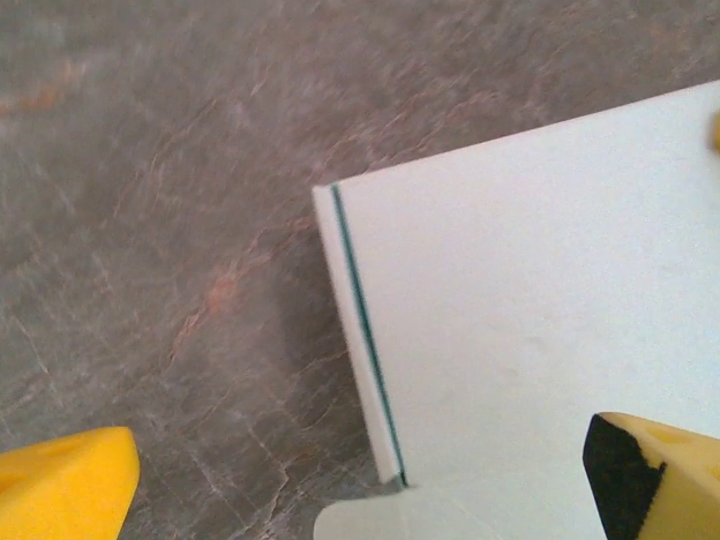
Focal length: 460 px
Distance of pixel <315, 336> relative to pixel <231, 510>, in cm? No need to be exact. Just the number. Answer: 7
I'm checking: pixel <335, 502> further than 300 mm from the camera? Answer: Nope
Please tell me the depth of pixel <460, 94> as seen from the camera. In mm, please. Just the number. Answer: 249
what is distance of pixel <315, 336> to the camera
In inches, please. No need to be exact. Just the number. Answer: 7
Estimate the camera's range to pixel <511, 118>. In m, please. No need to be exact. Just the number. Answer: 0.26
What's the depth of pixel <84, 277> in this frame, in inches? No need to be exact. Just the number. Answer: 6
